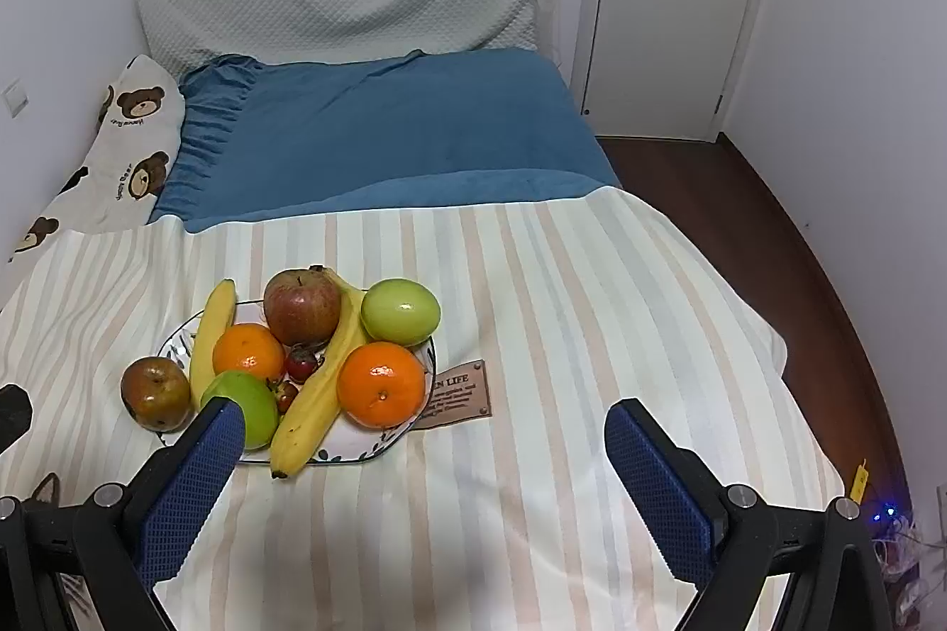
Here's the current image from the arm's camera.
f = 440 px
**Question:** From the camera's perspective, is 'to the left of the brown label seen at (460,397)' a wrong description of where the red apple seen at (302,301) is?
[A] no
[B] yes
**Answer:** A

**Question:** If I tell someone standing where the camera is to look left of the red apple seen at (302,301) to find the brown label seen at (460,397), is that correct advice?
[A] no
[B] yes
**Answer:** A

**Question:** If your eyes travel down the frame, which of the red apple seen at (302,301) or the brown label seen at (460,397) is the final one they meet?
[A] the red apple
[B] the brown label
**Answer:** B

